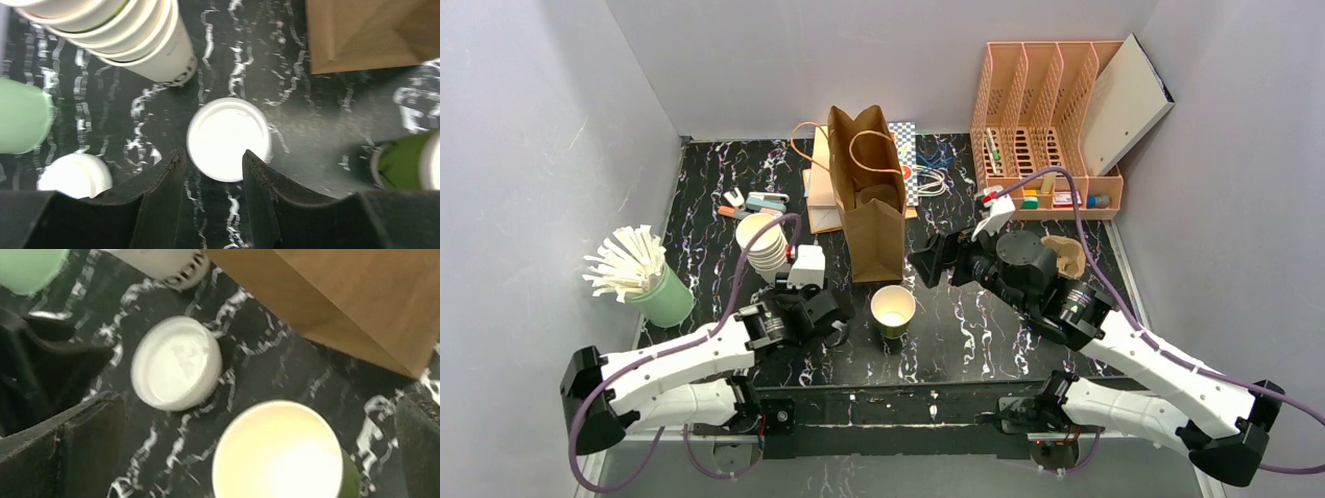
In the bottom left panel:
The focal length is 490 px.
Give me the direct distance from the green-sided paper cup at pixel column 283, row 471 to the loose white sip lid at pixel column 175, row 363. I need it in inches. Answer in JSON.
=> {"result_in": 8.3}
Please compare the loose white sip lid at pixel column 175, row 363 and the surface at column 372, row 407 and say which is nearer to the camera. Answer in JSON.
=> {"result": "surface at column 372, row 407"}
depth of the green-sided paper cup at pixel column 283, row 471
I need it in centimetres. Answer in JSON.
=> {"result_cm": 31.9}
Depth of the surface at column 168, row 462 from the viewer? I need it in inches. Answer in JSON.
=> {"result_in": 19.2}
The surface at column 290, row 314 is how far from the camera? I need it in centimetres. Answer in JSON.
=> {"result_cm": 39.3}
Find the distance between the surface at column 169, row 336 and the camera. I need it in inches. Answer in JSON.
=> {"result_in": 20.1}
